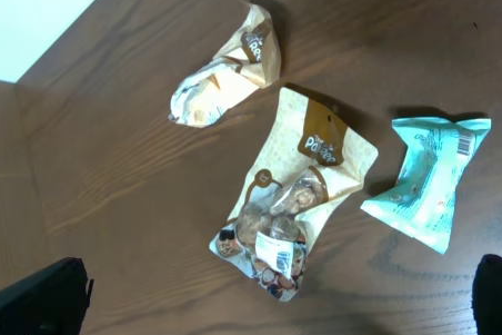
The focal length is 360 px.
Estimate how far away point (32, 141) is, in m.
0.733
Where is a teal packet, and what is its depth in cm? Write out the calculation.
Pixel: (414, 206)
Edges: (402, 232), (443, 119)
Size in pixels = √((443 − 402)² + (232 − 119)²) = 120 px
Real size ≈ 11.2 cm
Distance = focal length × real size ÷ size in pixels = 360 × 11.2 ÷ 120 = 33.6 cm
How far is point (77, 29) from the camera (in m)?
0.667
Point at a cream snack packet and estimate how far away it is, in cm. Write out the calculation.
Pixel: (315, 158)
Edges: (255, 280), (333, 113)
Size in pixels = √((333 − 255)² + (280 − 113)²) = 184 px
Real size ≈ 20.6 cm
Distance = focal length × real size ÷ size in pixels = 360 × 20.6 ÷ 184 = 40.3 cm
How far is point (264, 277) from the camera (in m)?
0.402
